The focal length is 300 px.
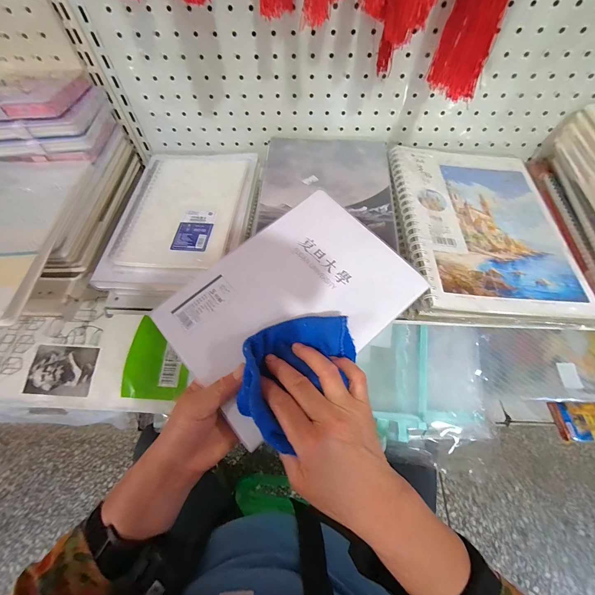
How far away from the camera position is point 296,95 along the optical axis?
1.438 feet

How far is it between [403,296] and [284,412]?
0.178 metres

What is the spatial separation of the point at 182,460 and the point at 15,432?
3.807 feet

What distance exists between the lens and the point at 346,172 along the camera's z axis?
43.4cm

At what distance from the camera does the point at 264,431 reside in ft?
0.831

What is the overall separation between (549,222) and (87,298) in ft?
2.502

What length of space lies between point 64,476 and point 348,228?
1189 mm

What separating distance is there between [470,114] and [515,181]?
124 millimetres

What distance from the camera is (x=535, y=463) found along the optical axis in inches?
37.73

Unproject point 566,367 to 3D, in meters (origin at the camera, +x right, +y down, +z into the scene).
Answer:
(0.524, 0.136, 0.595)

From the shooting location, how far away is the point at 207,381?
295 millimetres

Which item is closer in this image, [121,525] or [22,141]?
[121,525]

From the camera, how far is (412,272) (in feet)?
1.109

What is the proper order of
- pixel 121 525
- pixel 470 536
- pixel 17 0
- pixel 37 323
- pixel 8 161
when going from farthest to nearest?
pixel 470 536 > pixel 37 323 > pixel 8 161 > pixel 17 0 > pixel 121 525

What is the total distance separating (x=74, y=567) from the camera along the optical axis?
0.266 meters

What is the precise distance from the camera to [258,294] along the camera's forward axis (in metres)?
0.330

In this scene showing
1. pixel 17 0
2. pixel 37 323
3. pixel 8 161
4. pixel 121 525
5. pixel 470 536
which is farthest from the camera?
pixel 470 536

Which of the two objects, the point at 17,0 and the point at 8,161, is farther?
the point at 8,161

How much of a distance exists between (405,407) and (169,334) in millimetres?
407

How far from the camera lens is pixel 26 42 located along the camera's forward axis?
0.390m

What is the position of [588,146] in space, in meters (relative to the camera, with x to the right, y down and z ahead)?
(0.399, -0.207, 0.418)

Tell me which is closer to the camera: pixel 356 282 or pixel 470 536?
pixel 356 282

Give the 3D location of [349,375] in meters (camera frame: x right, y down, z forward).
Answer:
(0.047, 0.072, 0.277)
